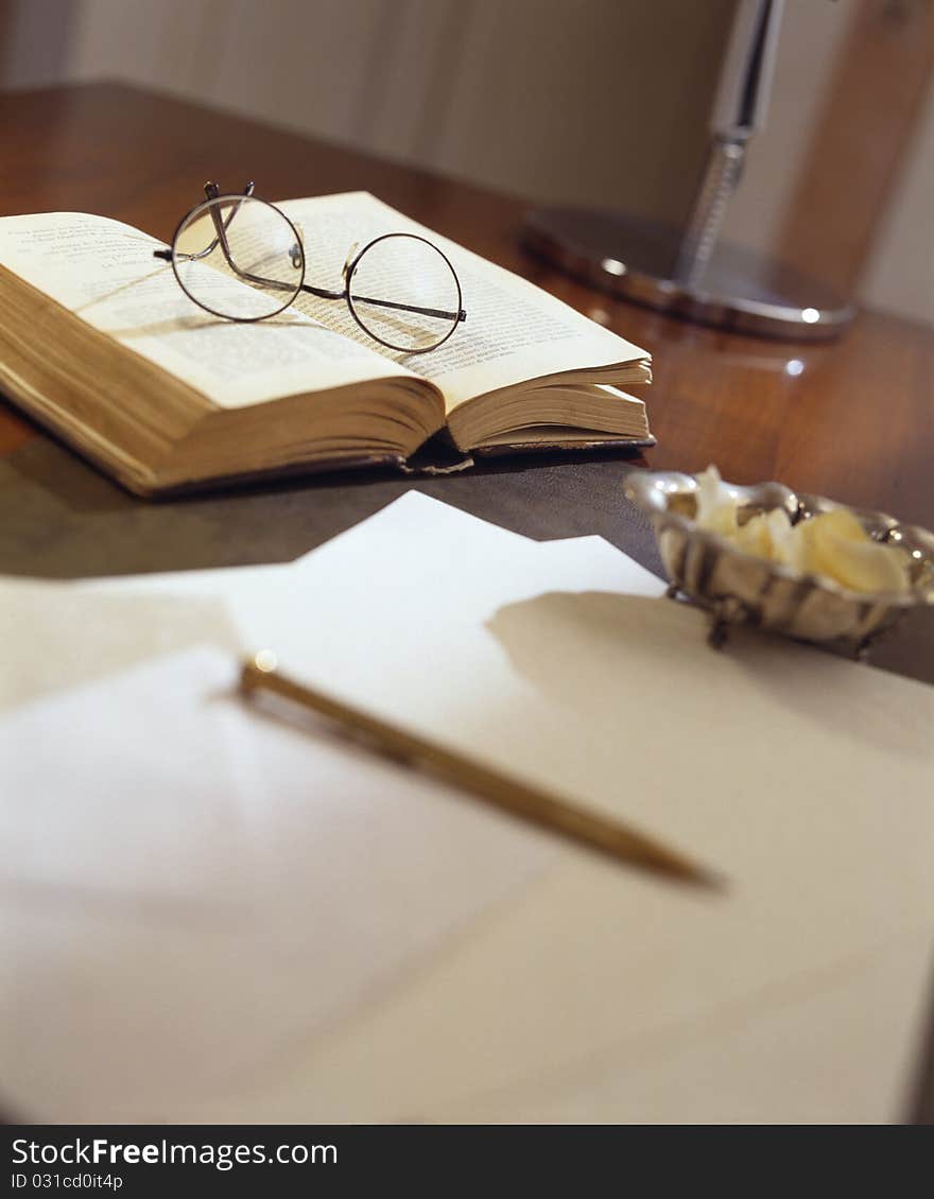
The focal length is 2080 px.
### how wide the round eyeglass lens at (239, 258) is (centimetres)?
Looks like 4.8 cm.

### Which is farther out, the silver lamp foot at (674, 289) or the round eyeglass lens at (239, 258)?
The silver lamp foot sits farther back.

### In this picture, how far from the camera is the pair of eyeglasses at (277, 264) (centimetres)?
Roughly 82.9 cm.

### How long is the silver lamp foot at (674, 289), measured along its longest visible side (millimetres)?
It's about 186 mm long.

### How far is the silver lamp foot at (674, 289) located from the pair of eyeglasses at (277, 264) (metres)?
0.343 m

